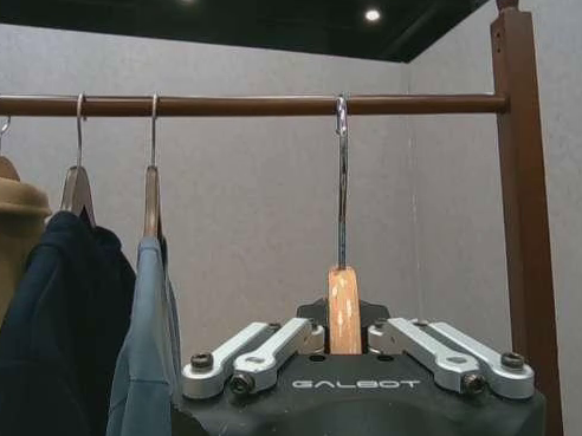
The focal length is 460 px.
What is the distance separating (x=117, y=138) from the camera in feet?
6.761

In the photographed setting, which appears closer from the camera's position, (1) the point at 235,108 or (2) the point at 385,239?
(1) the point at 235,108

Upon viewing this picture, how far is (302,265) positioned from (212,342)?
0.550 m

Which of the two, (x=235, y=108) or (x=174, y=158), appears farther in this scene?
(x=174, y=158)

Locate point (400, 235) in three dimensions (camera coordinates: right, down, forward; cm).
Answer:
(57.8, 9.3, 241.2)

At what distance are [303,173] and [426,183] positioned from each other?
621mm

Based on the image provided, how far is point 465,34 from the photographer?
192.5 cm

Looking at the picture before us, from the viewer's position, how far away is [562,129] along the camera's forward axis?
130.3 cm

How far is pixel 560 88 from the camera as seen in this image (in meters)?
1.340

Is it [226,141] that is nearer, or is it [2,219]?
[2,219]

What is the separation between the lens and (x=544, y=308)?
1.672ft

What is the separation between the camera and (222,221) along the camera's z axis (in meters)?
2.200

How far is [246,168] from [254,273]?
505mm

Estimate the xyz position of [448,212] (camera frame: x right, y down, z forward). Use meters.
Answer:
(0.742, -0.028, 2.130)

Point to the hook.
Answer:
[343,180]

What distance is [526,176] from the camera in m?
0.516

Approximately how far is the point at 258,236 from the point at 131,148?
0.695 metres

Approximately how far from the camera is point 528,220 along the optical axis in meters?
0.516
